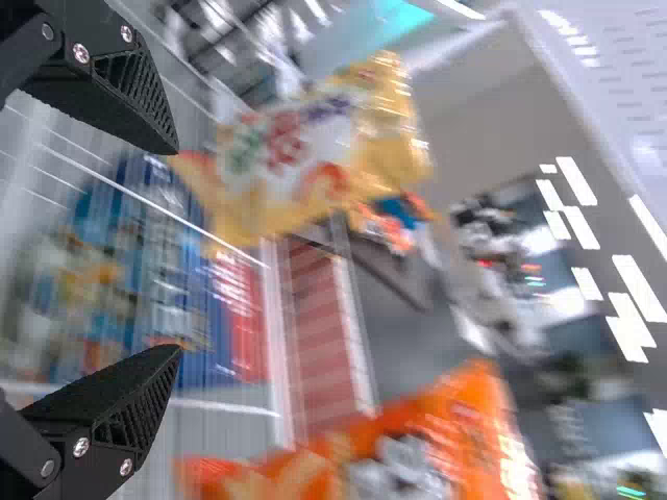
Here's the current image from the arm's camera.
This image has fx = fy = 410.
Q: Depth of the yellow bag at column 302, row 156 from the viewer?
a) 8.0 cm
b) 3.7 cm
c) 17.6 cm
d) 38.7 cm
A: d
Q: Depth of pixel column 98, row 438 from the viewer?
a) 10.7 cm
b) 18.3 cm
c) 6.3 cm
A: a
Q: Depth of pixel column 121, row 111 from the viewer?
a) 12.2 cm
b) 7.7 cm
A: a
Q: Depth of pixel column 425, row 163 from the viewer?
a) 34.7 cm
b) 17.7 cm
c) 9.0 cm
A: a
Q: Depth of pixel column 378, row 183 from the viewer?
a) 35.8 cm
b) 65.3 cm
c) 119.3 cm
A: a
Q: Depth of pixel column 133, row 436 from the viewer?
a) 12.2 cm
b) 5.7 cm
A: a
